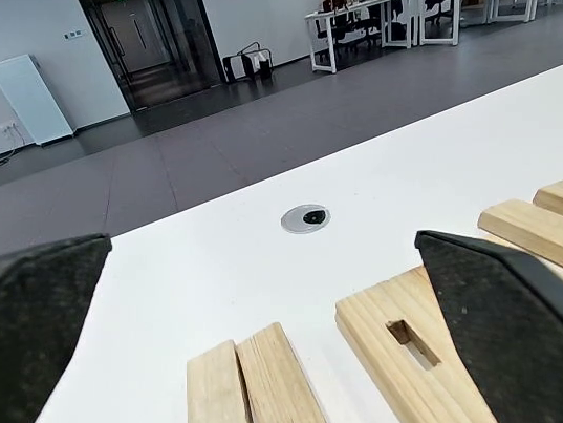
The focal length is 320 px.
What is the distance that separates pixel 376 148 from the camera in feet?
1.791

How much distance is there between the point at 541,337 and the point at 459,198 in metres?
0.364

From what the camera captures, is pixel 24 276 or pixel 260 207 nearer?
pixel 24 276

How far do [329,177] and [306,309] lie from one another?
259 mm

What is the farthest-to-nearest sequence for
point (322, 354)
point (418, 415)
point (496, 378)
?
point (322, 354) → point (418, 415) → point (496, 378)

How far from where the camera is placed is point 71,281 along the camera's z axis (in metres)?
0.078

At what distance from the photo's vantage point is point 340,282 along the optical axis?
0.298 meters

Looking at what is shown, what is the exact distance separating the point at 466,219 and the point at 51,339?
36.5 centimetres

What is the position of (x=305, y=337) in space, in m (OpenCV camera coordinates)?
(0.019, 0.101, 0.247)

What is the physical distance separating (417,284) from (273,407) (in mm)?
135

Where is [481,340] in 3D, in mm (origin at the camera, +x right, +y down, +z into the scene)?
(44, 28, 67)

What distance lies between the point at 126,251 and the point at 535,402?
466 mm

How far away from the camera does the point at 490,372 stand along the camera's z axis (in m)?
0.064

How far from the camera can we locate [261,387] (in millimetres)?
199

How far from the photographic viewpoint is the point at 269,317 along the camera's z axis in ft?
0.915

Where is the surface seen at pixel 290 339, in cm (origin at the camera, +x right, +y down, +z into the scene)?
(0.7, 10.3, 24.8)

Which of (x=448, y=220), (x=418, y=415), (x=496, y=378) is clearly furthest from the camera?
(x=448, y=220)

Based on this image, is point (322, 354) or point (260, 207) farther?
point (260, 207)

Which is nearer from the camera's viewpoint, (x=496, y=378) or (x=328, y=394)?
(x=496, y=378)

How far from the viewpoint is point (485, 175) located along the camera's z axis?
0.403m

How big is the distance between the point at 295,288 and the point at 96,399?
0.187 meters

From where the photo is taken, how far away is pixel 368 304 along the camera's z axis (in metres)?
0.231

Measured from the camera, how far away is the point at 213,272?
0.356m
